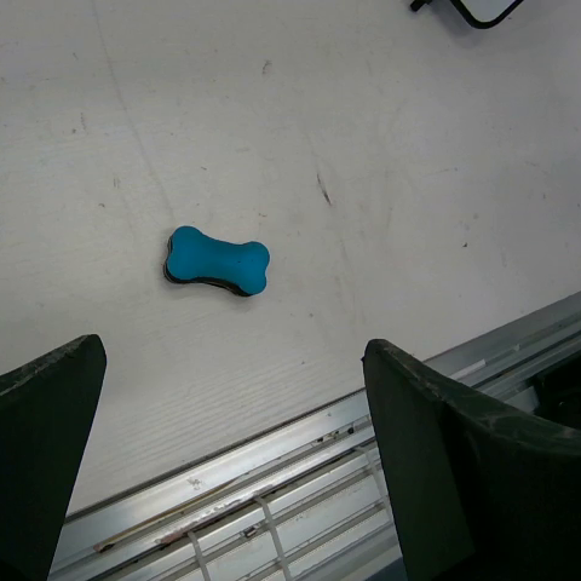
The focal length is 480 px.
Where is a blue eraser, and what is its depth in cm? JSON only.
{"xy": [200, 259], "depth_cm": 32.5}
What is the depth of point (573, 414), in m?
0.45
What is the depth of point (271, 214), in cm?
37.3
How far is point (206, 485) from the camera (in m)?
0.33
